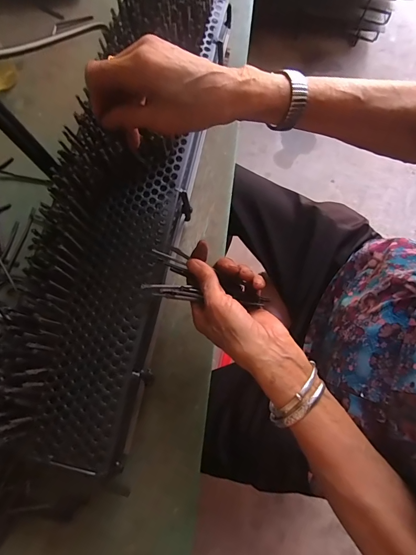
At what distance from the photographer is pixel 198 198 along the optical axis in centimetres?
47.4

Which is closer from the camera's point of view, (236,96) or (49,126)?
(236,96)

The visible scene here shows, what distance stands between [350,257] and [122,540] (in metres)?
0.454

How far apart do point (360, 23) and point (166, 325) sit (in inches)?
56.03

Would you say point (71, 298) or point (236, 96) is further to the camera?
point (71, 298)

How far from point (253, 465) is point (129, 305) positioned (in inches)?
11.44

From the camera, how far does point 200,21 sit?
0.400 metres

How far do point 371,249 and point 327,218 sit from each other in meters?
0.078

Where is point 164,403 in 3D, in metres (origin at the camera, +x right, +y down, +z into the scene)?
(-0.054, 0.155, 0.407)

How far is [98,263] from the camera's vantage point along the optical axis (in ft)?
1.195

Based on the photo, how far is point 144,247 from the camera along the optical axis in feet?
1.189

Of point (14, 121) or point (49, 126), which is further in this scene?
point (49, 126)

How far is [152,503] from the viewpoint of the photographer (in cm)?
39.0

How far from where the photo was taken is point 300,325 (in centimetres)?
52.0

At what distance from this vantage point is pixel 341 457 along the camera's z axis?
273 millimetres

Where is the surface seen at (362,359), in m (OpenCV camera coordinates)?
(0.167, 0.088, 0.354)

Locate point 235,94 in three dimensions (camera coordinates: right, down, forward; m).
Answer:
(0.023, -0.152, 0.270)

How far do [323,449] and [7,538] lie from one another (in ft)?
1.190

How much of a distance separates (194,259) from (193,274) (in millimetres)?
16

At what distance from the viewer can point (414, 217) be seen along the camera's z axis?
1143 mm

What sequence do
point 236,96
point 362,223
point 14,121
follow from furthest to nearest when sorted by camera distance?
point 362,223
point 14,121
point 236,96

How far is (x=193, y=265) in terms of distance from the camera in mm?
342

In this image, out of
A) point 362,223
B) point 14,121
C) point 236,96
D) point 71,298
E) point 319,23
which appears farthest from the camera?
point 319,23
